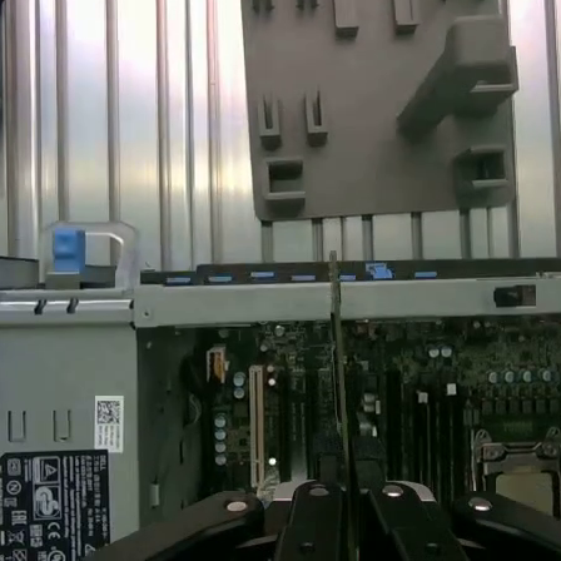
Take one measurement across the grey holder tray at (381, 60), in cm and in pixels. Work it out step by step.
True size ≈ 20.0 cm
Edges: (248, 90), (516, 74)
Size in pixels = √((516 - 248)² + (90 - 74)²) = 268 px
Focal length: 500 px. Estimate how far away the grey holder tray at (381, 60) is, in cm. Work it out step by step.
Depth = focal length × true size / size in pixels = 500 × 20.0 / 268 = 37.3 cm
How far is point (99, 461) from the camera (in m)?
0.221
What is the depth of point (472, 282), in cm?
22.6
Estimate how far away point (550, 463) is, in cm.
37.0
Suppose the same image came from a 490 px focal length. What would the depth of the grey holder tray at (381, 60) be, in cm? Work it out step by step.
Depth = focal length × true size / size in pixels = 490 × 20.0 / 268 = 36.6 cm
